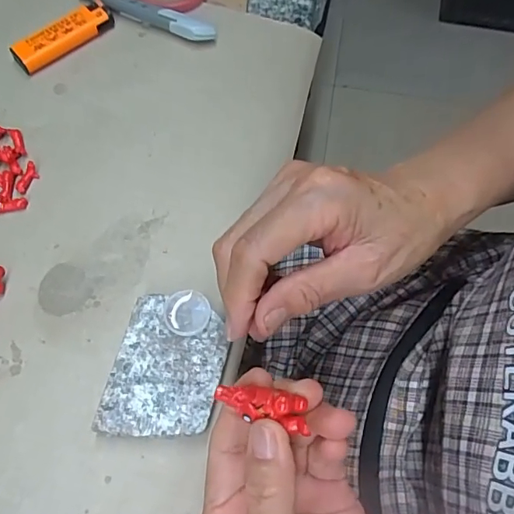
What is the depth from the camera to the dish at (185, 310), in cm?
27.3
